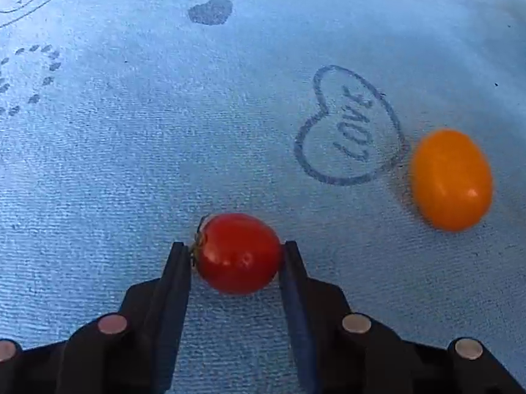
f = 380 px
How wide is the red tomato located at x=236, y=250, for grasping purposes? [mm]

27

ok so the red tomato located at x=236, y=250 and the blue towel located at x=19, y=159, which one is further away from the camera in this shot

blue towel

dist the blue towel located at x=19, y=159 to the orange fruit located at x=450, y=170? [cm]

19.1

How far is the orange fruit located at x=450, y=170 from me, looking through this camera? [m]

0.131

